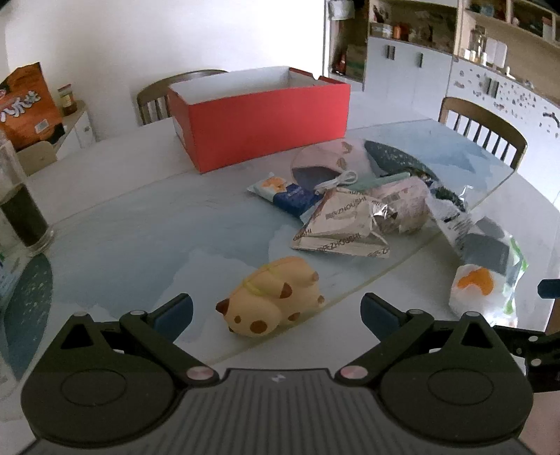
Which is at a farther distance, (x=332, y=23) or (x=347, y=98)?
(x=332, y=23)

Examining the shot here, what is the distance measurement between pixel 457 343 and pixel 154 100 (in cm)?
122.0

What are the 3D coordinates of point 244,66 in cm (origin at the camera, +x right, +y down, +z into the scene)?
(-17.0, -85.1, 113.5)

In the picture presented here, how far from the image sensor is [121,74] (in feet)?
2.810

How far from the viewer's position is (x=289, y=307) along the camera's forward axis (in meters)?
0.183

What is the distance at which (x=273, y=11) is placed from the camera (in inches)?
38.46

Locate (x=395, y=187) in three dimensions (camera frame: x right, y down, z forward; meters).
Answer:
(0.140, -0.055, 0.289)

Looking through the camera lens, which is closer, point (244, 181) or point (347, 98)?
point (244, 181)

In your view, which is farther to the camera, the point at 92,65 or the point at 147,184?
the point at 92,65

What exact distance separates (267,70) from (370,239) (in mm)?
466

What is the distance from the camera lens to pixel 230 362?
0.605 feet

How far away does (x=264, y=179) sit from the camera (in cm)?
35.7

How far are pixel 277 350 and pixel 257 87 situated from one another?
0.532m

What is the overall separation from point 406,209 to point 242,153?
0.249 m

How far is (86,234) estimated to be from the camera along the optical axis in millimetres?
287

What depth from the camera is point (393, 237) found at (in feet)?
0.915

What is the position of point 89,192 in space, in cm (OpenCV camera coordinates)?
(-32.4, -7.1, 36.1)

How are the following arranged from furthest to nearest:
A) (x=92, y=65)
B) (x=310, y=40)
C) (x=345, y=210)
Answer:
(x=310, y=40) > (x=92, y=65) > (x=345, y=210)

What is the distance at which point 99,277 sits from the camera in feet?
0.783

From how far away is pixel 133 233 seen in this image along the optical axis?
0.945 feet

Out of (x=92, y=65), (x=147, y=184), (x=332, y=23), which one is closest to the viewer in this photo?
(x=147, y=184)

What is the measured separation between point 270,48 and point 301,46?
193 mm

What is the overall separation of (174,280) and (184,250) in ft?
0.127
